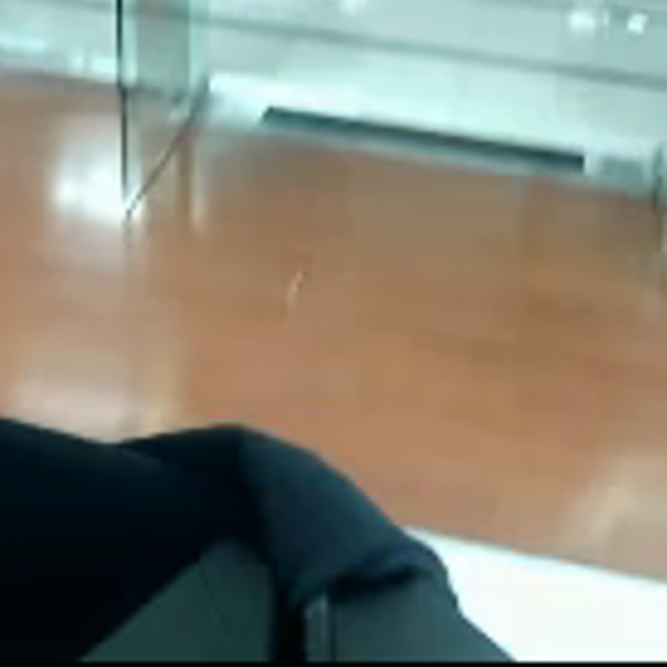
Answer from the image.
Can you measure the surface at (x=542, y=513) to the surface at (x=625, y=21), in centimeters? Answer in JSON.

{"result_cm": 71.5}

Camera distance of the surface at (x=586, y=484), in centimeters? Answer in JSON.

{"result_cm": 102.4}

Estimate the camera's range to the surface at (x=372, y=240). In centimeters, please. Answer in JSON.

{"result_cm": 131.0}

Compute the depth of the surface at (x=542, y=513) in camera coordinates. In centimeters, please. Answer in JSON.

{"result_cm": 99.2}

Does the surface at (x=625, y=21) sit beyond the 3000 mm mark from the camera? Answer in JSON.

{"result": false}

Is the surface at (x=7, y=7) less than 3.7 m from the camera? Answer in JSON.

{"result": true}

